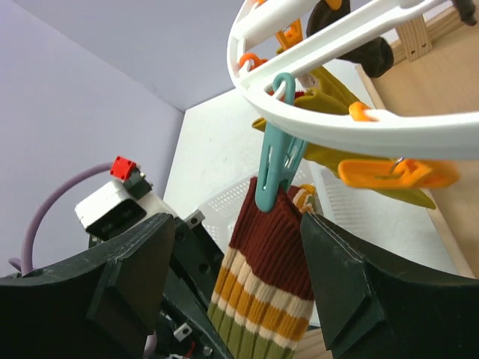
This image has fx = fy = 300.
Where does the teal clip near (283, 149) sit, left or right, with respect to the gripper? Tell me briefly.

Horizontally, the teal clip near (283, 149) is offset from the gripper to the right.

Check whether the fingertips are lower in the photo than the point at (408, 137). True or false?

True.

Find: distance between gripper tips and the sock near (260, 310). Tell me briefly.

Straight-line range from the fingertips to the sock near (260, 310): 0.069 m.

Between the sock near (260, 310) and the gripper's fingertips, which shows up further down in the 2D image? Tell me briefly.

In the 2D image, the sock near (260, 310) appears further down.

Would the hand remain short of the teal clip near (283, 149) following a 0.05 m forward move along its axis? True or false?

false

